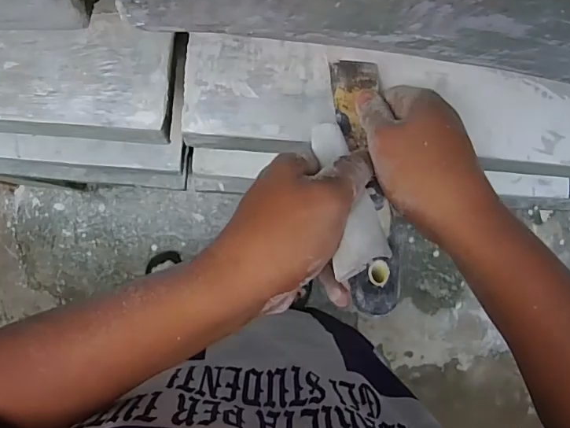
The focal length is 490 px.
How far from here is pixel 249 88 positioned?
0.35m

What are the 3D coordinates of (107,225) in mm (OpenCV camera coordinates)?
(-522, 41, 1365)

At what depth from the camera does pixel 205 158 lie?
62.2 centimetres

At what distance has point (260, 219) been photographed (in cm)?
26.3

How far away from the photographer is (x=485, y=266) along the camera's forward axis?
0.26 meters

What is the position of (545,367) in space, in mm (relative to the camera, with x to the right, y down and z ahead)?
(167, 100, 264)

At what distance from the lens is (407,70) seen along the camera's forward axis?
369 mm

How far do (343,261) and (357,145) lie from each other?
0.10 meters

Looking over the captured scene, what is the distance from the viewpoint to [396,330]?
59.38 inches

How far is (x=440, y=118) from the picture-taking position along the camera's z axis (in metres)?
0.28

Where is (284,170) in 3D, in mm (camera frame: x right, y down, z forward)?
(0, -25, 276)

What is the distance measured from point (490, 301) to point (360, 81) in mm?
185

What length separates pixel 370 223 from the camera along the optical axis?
0.27 meters

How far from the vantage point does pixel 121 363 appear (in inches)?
10.39
